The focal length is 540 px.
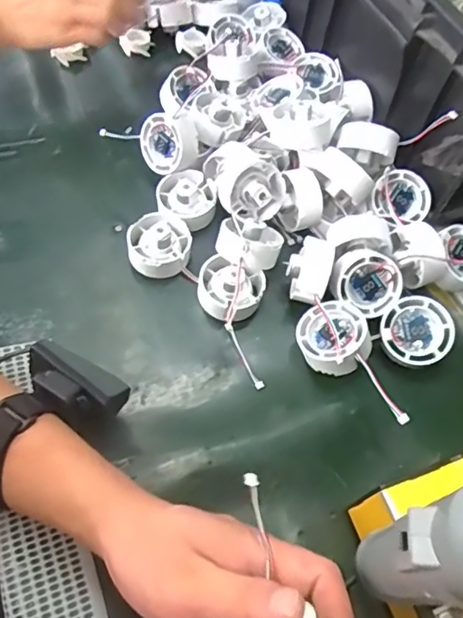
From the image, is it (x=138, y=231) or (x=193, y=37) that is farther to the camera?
(x=193, y=37)

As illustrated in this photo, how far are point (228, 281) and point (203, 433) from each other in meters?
0.122

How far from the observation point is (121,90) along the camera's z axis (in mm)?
617

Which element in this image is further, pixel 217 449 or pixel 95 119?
pixel 95 119

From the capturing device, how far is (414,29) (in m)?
0.440

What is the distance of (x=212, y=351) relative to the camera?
43.7 centimetres

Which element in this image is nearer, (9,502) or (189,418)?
(9,502)

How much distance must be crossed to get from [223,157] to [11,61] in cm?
24.8

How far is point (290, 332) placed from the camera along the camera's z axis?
0.454 m

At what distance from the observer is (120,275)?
466 mm

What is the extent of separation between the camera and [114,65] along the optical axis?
61.4 cm

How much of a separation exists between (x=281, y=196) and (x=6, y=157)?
272 millimetres

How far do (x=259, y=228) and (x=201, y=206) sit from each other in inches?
2.57

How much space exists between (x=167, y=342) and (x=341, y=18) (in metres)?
0.382

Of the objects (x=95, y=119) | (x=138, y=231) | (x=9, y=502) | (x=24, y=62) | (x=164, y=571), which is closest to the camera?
(x=164, y=571)

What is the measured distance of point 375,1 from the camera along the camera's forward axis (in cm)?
46.9

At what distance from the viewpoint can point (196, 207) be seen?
48.8cm

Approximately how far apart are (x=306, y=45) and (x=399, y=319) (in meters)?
0.341

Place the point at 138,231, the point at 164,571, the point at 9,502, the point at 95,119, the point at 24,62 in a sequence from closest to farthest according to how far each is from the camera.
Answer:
1. the point at 164,571
2. the point at 9,502
3. the point at 138,231
4. the point at 24,62
5. the point at 95,119

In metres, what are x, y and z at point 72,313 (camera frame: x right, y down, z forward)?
(-0.132, 0.004, 0.443)

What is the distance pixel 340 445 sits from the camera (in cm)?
41.2

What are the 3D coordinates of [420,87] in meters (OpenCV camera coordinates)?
(0.176, -0.206, 0.494)

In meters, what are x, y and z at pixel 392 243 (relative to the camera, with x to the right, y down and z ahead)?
(0.138, -0.057, 0.468)
